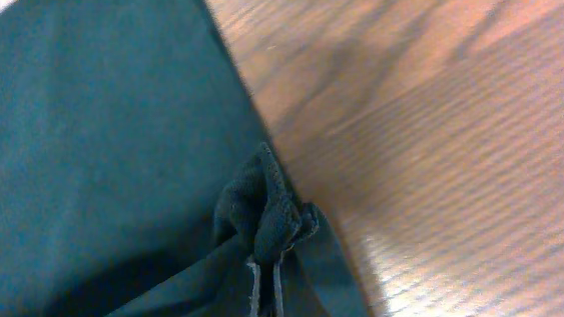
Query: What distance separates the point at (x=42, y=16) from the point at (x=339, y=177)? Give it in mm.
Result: Roughly 250 mm in a straight line.
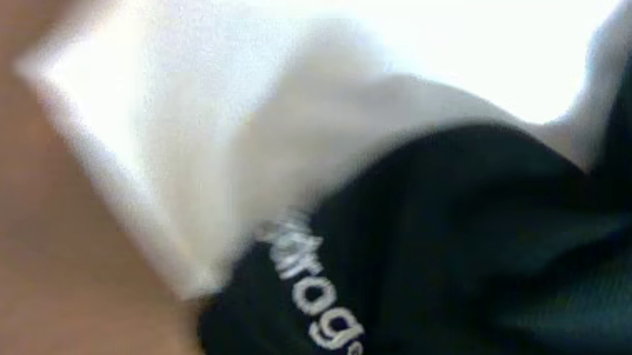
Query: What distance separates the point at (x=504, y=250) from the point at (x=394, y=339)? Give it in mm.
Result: Roughly 28 mm in a straight line.
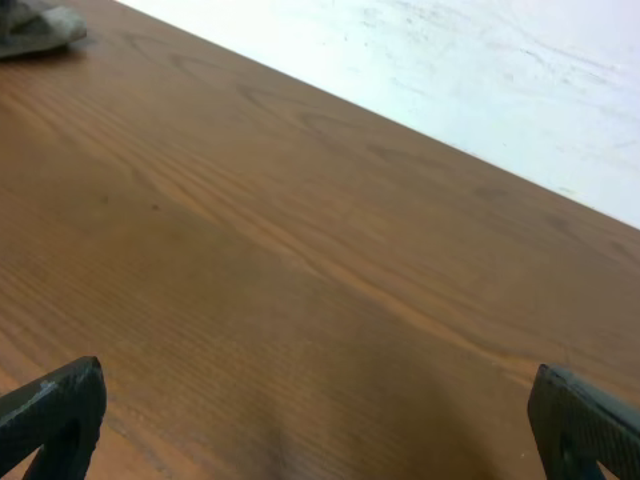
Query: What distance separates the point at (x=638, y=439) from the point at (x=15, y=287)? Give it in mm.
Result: Roughly 311 mm in a straight line.
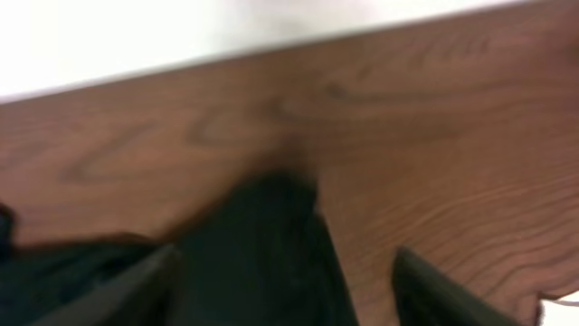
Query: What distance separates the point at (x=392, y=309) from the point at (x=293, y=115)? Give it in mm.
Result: Roughly 226 mm in a straight line.
